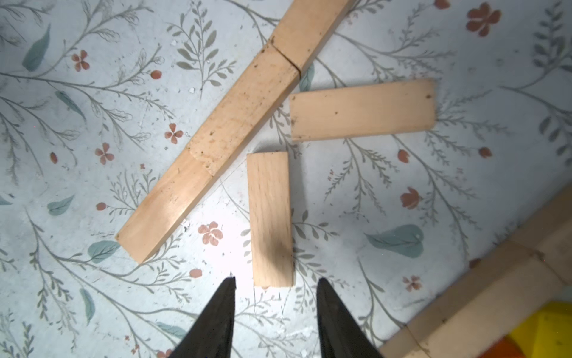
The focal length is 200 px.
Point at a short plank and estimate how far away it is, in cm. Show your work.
Location: (269, 217)
Edge pixels: (249, 221), (291, 218)
Size in pixels = √((291 − 249)² + (221 − 218)²) = 42 px
Physical size ≈ 2.5 cm
Depth = focal length × physical size ÷ size in pixels = 200 × 2.5 ÷ 42 = 11.9 cm
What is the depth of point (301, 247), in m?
0.132
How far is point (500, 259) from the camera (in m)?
0.111
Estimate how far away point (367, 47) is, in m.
0.120
